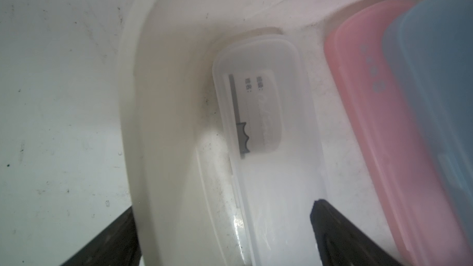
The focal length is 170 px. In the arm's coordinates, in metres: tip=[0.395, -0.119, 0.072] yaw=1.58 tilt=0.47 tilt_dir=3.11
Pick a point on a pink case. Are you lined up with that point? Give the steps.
Pink case: at (428, 235)
Going straight down, the gripper lands at: (230, 170)
Gap right in the image ≈ 0.164 m
Gap up in the image ≈ -0.049 m
Image right, in the arm's axes = (cos(yaw), sin(yaw)) = (cos(1.58), sin(1.58)) = (-0.009, 1.000)
Image up, in the arm's axes = (-sin(yaw), cos(yaw)) = (-1.000, -0.009)
Move = gap right * image right + gap up * image up = 0.164 * (-0.009, 1.000) + (-0.049) * (-1.000, -0.009) = (0.048, 0.164) m
Goal = tip + move = (0.395, -0.119) + (0.048, 0.164) = (0.443, 0.045) m
Distance to move = sqrt(0.048^2 + 0.164^2) = 0.171 m
Lined up (within 0.02 m)? 0.171 >= 0.02, so no
